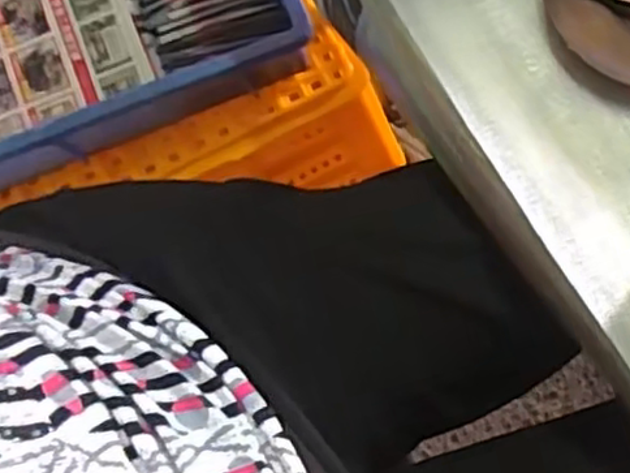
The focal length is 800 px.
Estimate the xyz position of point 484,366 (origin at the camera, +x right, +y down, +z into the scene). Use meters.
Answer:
(0.093, 0.071, 0.431)

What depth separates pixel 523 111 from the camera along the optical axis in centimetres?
36.6

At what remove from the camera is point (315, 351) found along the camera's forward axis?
16.52 inches

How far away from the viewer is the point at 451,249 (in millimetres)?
411

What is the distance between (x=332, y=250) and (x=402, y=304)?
0.045 metres

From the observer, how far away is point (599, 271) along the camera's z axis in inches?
13.26

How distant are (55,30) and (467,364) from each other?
558mm

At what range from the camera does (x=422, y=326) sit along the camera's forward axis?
1.373ft

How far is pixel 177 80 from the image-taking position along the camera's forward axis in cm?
67.3

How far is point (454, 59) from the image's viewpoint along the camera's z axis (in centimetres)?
37.7

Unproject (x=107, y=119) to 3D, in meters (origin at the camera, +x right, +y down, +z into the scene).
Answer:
(-0.151, -0.093, 0.692)

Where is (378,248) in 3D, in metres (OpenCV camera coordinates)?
(0.034, 0.006, 0.411)

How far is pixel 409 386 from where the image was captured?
43.1 centimetres

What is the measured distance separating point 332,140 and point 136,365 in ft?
1.641

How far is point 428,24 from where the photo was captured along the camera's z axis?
0.387 meters
